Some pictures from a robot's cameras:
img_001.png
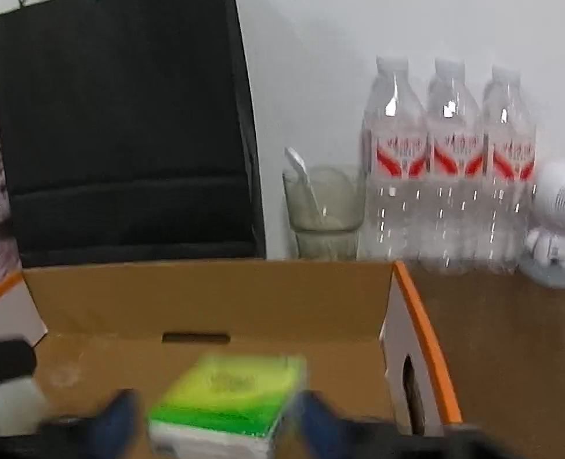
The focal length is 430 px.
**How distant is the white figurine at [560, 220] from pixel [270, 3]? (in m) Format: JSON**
{"value_m": 0.384}

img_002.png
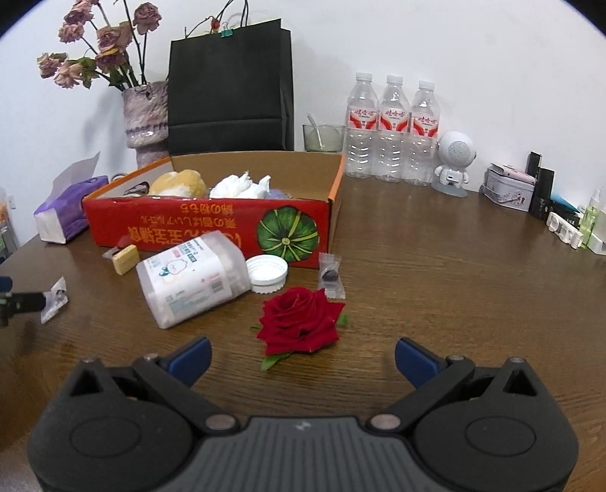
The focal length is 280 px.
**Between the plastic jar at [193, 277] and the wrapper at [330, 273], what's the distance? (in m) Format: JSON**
{"value_m": 0.121}

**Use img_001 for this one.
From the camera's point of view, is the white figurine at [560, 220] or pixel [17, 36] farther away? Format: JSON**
{"value": "white figurine at [560, 220]"}

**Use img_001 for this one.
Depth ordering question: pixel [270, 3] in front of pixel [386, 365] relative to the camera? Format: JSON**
{"value": false}

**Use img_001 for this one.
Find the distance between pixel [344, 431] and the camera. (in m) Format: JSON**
{"value_m": 0.088}

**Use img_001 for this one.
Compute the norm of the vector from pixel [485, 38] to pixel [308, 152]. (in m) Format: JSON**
{"value_m": 0.252}

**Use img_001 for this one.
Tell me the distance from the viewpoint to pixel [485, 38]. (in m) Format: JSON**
{"value_m": 0.415}

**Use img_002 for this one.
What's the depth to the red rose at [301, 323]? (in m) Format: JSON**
{"value_m": 0.179}

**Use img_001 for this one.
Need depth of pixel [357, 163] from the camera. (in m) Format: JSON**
{"value_m": 0.480}

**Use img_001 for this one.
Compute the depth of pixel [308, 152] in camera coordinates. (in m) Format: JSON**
{"value_m": 0.479}

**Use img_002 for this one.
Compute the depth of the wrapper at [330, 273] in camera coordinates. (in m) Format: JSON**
{"value_m": 0.256}

